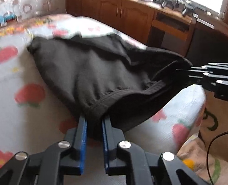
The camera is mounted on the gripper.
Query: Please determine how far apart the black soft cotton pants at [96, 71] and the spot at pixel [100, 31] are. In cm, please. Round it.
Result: ~23cm
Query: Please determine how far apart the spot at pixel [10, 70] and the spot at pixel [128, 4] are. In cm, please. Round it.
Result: ~139cm
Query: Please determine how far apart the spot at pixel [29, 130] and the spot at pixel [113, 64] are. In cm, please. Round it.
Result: ~17cm
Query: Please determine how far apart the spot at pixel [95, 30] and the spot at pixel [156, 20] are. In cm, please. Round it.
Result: ~101cm
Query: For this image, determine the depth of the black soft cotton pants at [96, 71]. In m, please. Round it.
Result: ~0.21m
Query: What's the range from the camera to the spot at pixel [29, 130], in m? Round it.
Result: ~0.15m
